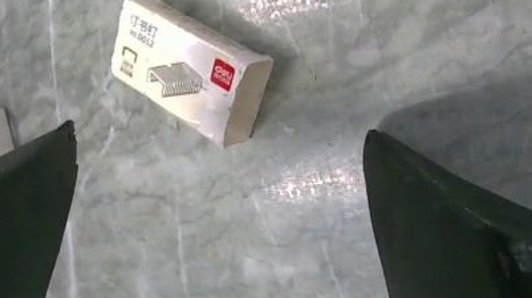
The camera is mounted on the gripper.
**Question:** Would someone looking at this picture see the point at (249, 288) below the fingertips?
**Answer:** Yes.

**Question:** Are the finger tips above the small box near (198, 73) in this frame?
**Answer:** No.

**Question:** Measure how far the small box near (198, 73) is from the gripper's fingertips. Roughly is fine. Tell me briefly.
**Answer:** About 3 centimetres from the small box near (198, 73).

